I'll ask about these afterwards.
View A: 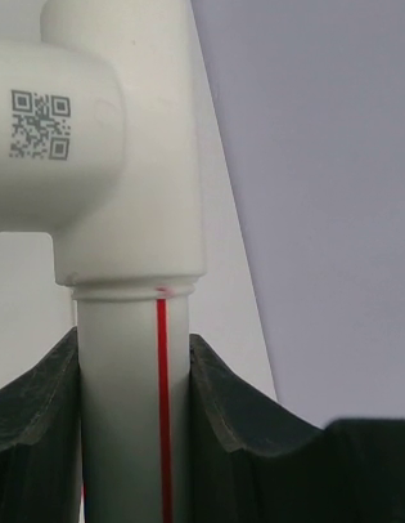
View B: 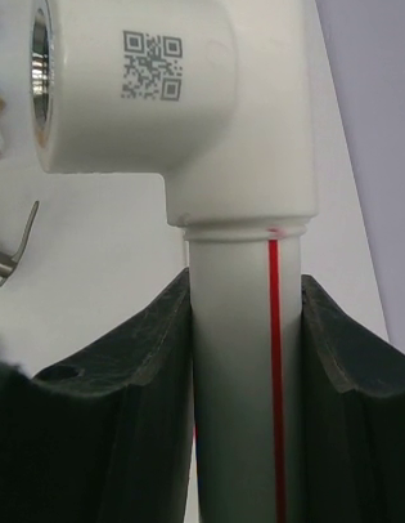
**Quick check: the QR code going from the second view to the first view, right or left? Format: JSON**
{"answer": "left"}

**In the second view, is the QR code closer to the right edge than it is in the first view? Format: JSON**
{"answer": "yes"}

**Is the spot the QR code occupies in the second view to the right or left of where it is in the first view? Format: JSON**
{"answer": "right"}

